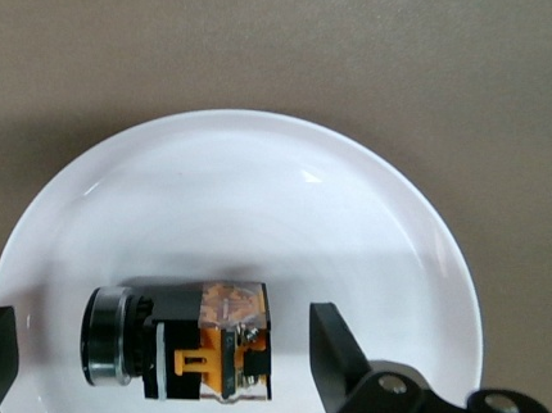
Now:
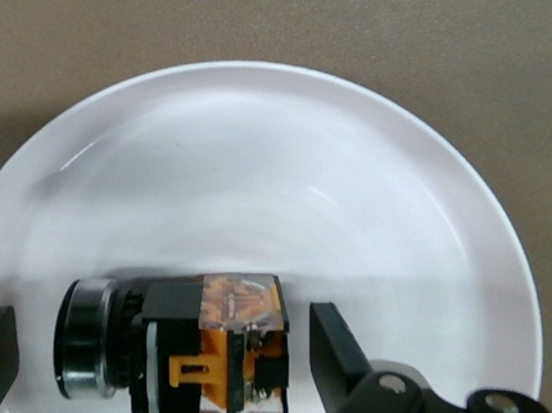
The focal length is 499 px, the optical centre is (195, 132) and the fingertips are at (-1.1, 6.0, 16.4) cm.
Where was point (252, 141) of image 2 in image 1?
[242, 171]
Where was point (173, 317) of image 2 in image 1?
[177, 318]
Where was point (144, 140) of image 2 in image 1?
[151, 170]
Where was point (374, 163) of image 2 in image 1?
[343, 187]
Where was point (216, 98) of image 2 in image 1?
[212, 135]
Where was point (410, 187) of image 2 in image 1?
[373, 206]
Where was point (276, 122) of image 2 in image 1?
[262, 155]
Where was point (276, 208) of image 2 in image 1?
[262, 224]
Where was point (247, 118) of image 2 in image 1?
[237, 152]
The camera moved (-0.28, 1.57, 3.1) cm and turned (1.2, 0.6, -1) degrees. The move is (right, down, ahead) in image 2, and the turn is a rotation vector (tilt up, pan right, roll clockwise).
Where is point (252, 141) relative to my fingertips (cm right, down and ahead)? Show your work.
In image 1: (242, 171)
Lens distortion: small
Without the rotation = (242, 171) rotated by (-1.2, -0.6, 1) degrees = (236, 182)
Disparity in y = 182 − 141 = 41 px
Pixels from centre = 182 − 132 = 50 px
Depth = (focal length × move down − pixels from centre × move ahead) ÷ disparity = (499 × 1.57 − 50 × 3.1) ÷ 41 = (783.43 − 155) ÷ 41 = 628.43 ÷ 41 = 15.3 cm
Right of the camera = (x − centre x) × depth ÷ focal length = (252 − 195) × 15.3 ÷ 499 = 1.7 cm
Down from the camera = (y − centre y) × depth ÷ focal length = (141 − 132) × 15.3 ÷ 499 = 0.3 cm
Offset = (right, down, depth) − fingertips = (1.7, 0.3, 15.3) − (-1.1, 6.0, 16.4) = (2.8, -5.7, -1.1) cm
If I closed now, would that point be between the fingertips? no
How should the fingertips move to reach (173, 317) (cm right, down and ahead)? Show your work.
In image 1: (177, 318)
Lens distortion: small
Without the rotation = (177, 318) rotated by (-1.2, -0.6, 1) degrees = (168, 330)
Disparity in y = 330 − 317 = 13 px
Pixels from centre = 330 − 132 = 198 px
Depth = (focal length × move down − pixels from centre × move ahead) ÷ disparity = (499 × 1.57 − 198 × 3.1) ÷ 13 = (783.43 − 613.8) ÷ 13 = 169.63 ÷ 13 = 13.0 cm
Right of the camera = (x − centre x) × depth ÷ focal length = (173 − 195) × 13.0 ÷ 499 = -0.6 cm
Down from the camera = (y − centre y) × depth ÷ focal length = (317 − 132) × 13.0 ÷ 499 = 4.8 cm
Offset = (right, down, depth) − fingertips = (-0.6, 4.8, 13.0) − (-1.1, 6.0, 16.4) = (0.5, -1.2, -3.4) cm
If I closed now, would that point be between the fingertips? maybe
